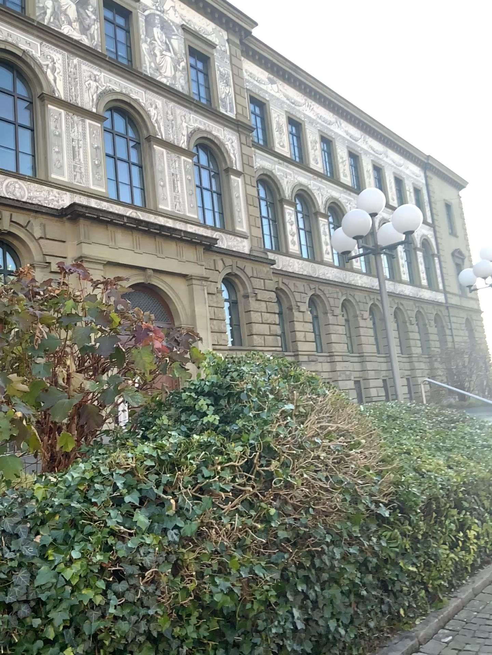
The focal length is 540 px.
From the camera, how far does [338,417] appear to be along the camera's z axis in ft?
13.3

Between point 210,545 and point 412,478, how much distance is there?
7.79ft

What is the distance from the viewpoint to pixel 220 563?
8.57 ft

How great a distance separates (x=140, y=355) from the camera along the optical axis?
3461 mm

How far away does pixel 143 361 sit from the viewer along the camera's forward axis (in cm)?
347

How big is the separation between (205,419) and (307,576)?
1.07 metres

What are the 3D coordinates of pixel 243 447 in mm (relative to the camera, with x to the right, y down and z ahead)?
(-8, 709, 3029)

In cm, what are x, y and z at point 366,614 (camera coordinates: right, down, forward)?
(76, 184, 341)

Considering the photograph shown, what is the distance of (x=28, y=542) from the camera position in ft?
7.10

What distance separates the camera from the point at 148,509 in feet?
8.00

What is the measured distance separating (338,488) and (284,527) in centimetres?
54

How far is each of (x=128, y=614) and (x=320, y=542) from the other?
4.74ft

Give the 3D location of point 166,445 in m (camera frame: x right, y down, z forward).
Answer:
(-0.39, 0.63, 2.74)

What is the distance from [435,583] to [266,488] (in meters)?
1.84

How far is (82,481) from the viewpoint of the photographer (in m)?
2.46

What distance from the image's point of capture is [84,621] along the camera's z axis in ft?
6.84

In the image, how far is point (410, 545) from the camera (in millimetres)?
4098
